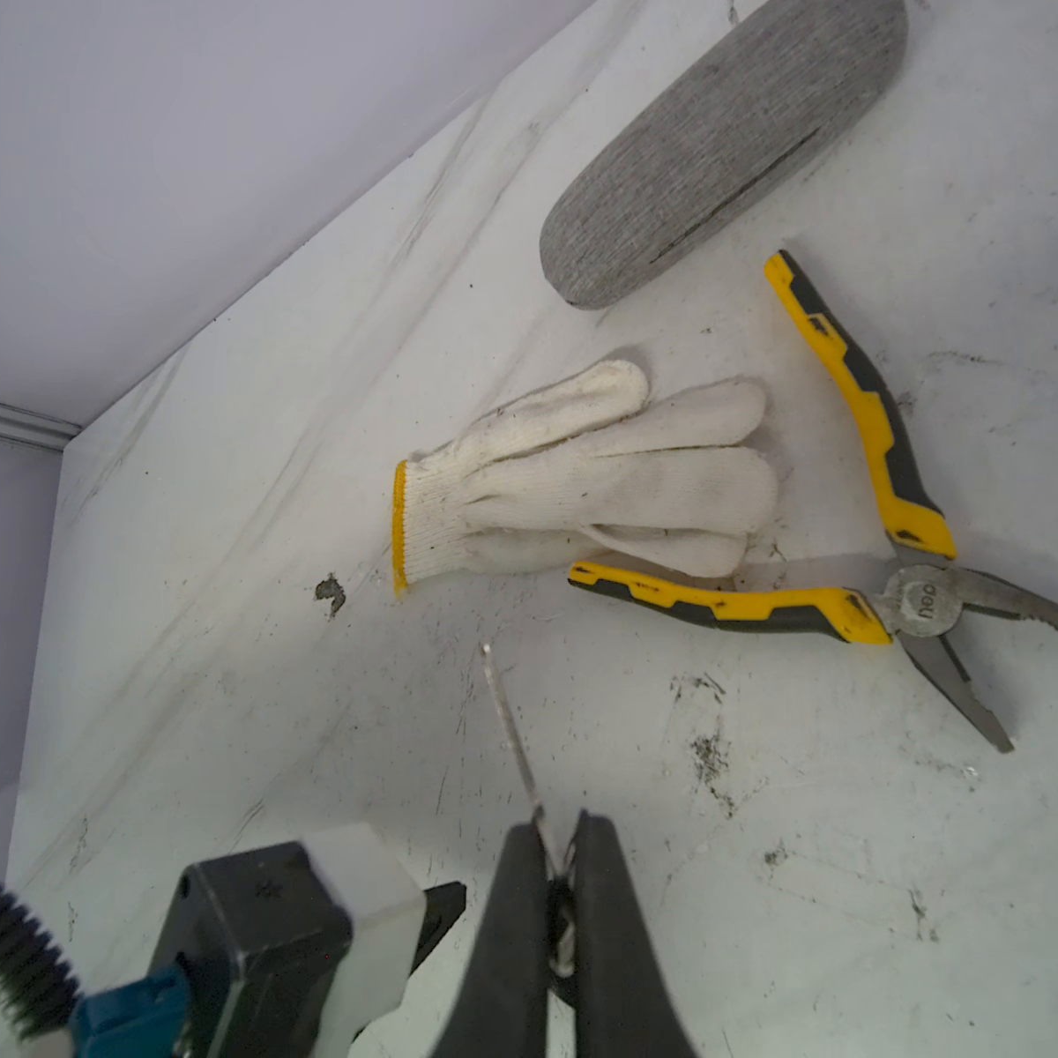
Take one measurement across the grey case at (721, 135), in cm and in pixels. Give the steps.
Real span ~ 6.0 cm
Edge pixels: (675, 81), (768, 191)
Span in pixels = sqrt((768 - 675)**2 + (191 - 81)**2) = 144 px
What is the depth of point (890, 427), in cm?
19.4
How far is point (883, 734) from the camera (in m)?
0.19
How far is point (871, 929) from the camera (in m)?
0.19
